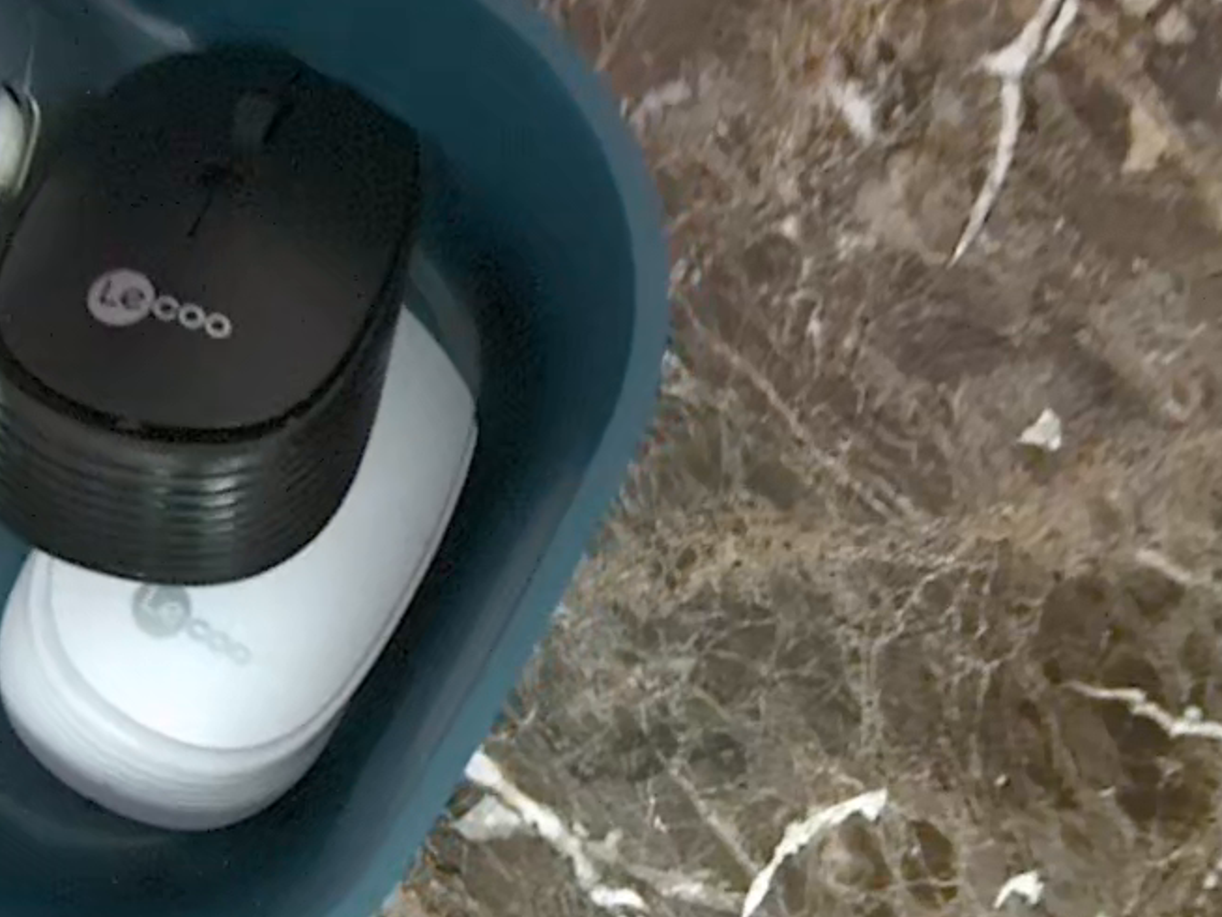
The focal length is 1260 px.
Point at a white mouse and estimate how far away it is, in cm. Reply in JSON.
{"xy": [234, 695], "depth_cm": 21.5}
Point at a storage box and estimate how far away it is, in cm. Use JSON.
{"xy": [566, 171], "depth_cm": 21.6}
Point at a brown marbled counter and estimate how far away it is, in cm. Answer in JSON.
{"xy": [1052, 504], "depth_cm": 30.2}
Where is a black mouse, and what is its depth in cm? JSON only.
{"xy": [197, 289], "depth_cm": 19.4}
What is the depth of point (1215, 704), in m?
0.317
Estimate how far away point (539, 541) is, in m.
0.212
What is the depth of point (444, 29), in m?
0.208
